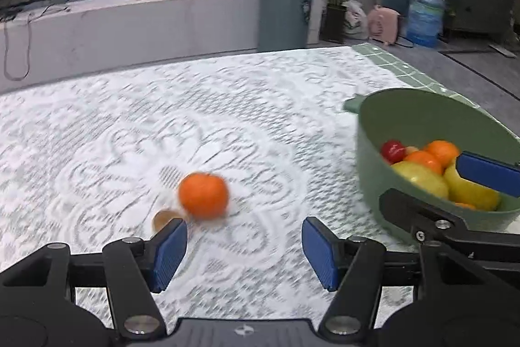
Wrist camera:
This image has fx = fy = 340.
Q1. If the orange located at [202, 194] tows the red fruit located at [393, 150] behind it, which way is the pair heading in the image, left or right?
a) left
b) right
A1. a

Q2. Which way would a fan aimed from the orange located at [202, 194] at the red fruit located at [393, 150] push the air, left or right as seen by the camera?
a) left
b) right
A2. b

